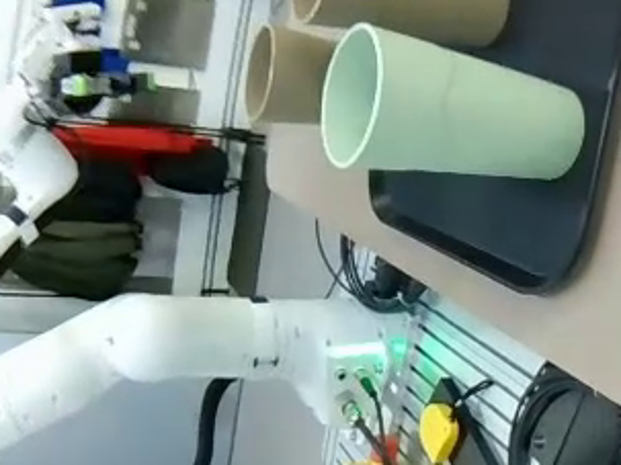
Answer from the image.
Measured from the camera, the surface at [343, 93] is 480 mm away.
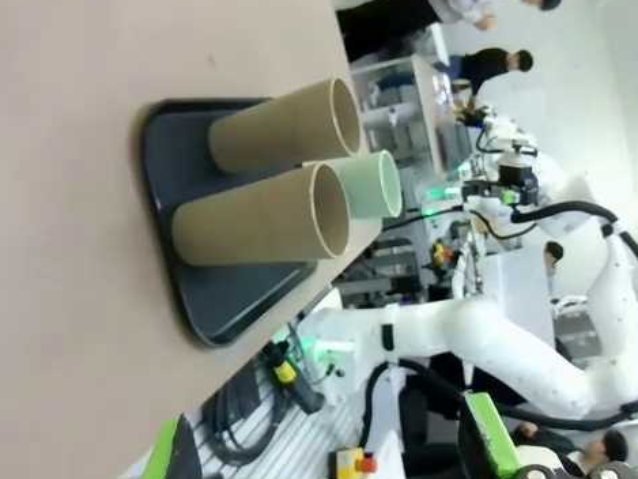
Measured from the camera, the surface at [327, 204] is 472 mm away.
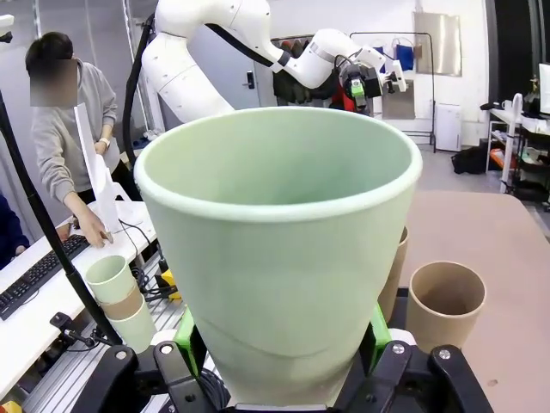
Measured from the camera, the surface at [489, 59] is 2902 mm away.
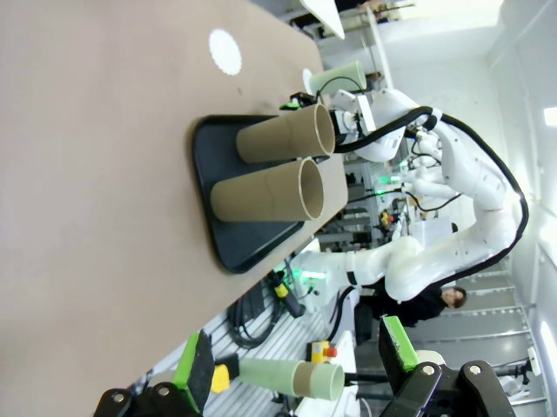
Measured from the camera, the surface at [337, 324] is 1132 mm away.
